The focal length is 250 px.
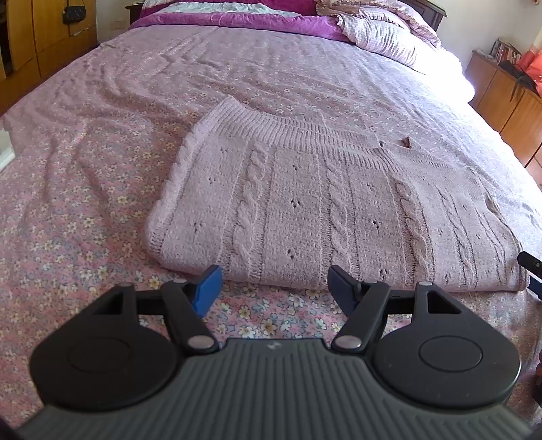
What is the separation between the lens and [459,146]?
1.489 feet

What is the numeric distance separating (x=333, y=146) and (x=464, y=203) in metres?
0.199

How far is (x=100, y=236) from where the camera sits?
17.8 cm

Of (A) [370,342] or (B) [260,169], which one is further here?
(B) [260,169]

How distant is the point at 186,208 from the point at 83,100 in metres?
0.362

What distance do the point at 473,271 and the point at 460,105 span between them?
98.8 centimetres

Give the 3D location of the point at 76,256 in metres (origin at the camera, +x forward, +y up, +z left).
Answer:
(0.160, -0.041, 0.167)

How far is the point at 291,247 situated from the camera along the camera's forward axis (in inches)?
7.46

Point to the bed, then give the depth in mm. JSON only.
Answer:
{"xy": [101, 169], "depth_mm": 221}

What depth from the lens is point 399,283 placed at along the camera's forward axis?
7.25 inches

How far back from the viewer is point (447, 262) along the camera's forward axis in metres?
0.201

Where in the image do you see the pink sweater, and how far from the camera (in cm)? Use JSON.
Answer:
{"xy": [325, 217], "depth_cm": 21.5}

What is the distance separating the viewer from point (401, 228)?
0.217 m

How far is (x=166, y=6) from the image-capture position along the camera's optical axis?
1131 mm

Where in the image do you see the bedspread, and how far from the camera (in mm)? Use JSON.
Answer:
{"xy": [101, 190], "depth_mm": 205}

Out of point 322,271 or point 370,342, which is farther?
point 322,271

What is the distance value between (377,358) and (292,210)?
0.167 meters

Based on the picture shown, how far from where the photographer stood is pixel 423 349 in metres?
0.050

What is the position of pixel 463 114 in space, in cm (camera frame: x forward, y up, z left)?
(70.7, 35.3, -71.8)

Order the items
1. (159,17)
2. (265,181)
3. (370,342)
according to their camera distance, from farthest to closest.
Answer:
(159,17) → (265,181) → (370,342)
